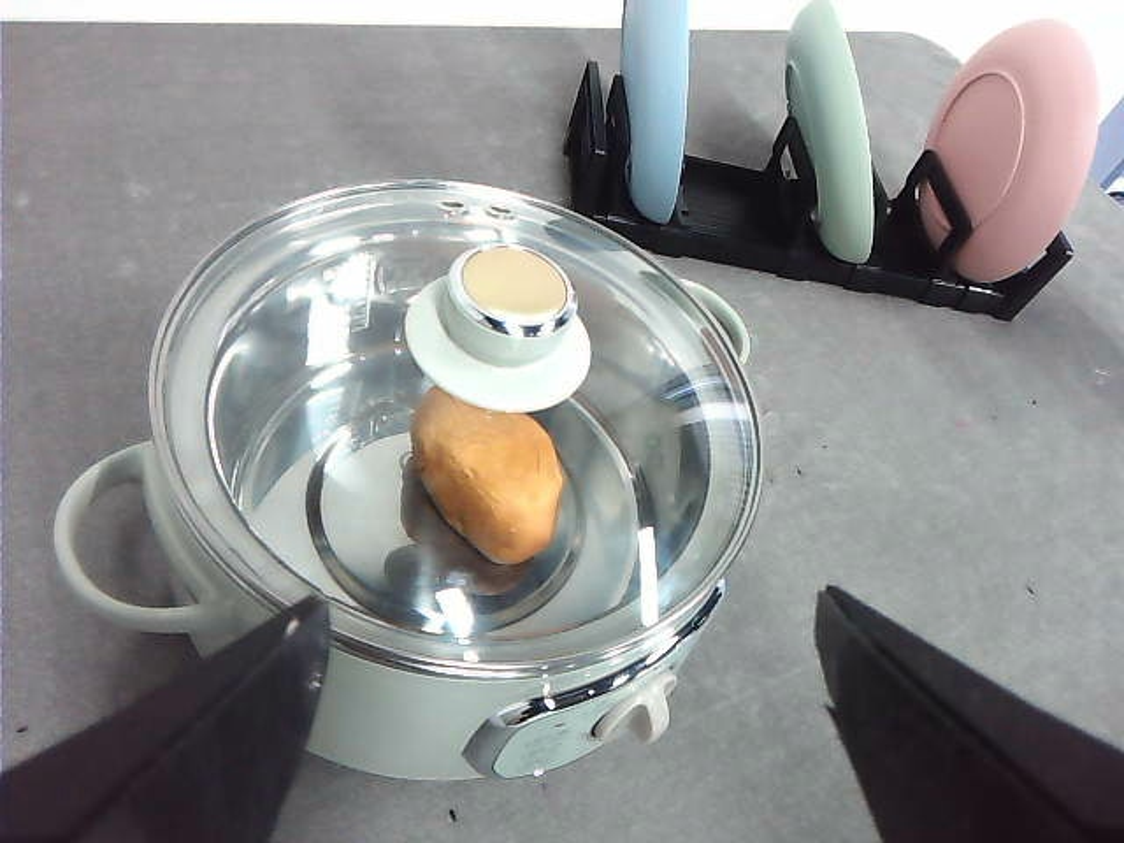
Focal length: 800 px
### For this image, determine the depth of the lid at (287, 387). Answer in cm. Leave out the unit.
36.9

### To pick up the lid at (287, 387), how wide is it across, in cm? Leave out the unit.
23.6

